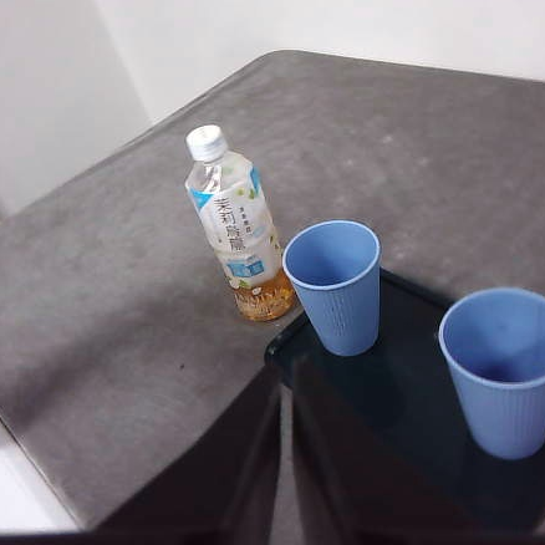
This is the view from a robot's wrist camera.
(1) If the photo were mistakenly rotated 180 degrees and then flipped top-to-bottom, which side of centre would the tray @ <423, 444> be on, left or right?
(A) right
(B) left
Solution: B
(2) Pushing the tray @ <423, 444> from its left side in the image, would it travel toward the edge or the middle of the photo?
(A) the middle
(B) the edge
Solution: B
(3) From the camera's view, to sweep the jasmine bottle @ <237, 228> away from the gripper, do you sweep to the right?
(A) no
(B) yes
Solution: A
